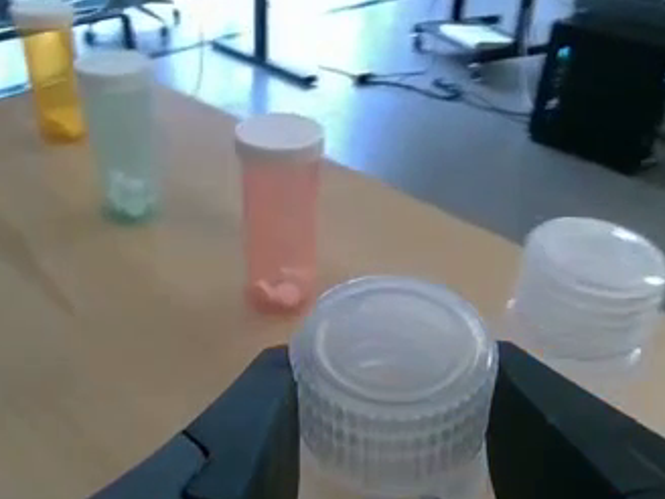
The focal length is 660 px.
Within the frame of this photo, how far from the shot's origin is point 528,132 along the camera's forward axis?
2917mm

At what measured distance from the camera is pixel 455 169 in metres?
2.580

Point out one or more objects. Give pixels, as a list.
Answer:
- clear bottle [392,426]

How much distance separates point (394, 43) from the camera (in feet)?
12.448

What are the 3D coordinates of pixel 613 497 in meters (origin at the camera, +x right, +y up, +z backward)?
(0.027, -0.024, -0.062)

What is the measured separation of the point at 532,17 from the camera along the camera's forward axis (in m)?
3.486

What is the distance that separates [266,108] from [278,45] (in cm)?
83.1

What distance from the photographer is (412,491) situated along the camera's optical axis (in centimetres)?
10.3

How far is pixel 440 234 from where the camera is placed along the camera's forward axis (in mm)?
266

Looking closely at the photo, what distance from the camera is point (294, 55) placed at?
11.645 feet

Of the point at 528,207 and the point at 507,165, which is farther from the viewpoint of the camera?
the point at 507,165

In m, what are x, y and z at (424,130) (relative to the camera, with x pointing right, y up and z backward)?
(0.401, 0.515, -2.877)

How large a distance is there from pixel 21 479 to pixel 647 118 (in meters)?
2.723

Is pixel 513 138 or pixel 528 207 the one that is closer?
pixel 528 207

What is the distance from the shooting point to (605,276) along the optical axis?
0.145m

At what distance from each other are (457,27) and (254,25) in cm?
110.9

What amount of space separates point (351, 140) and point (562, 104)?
877 millimetres

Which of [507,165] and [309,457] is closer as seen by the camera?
[309,457]
